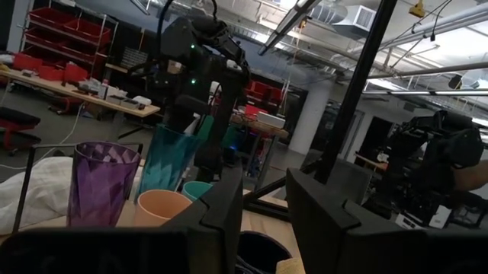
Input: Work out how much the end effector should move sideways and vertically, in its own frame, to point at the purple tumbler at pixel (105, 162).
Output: 201 millimetres to the left / 87 millimetres down
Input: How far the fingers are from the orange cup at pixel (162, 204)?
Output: 289 millimetres
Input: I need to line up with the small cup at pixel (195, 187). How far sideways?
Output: 99 millimetres to the left
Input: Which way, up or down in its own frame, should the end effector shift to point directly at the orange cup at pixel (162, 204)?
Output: down
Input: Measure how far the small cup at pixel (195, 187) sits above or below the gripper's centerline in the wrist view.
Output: 173 millimetres down
